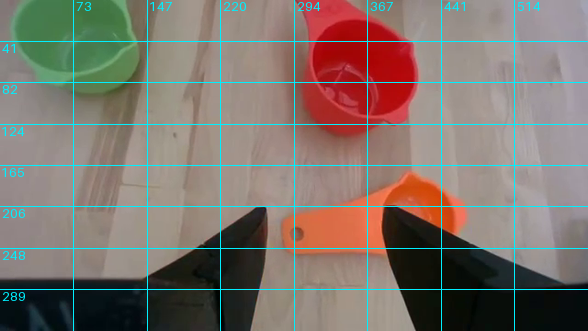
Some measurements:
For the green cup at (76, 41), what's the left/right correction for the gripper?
18.4 cm left to line up with the green cup at (76, 41).
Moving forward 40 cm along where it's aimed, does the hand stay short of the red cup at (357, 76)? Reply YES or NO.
NO
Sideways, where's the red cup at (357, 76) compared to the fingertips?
Roughly 4.5 cm right for the red cup at (357, 76).
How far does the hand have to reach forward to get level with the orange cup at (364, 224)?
About 9.0 cm along the axis.
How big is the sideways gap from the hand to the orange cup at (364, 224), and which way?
Something like 3.9 cm right.
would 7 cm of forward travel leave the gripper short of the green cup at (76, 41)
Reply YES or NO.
YES
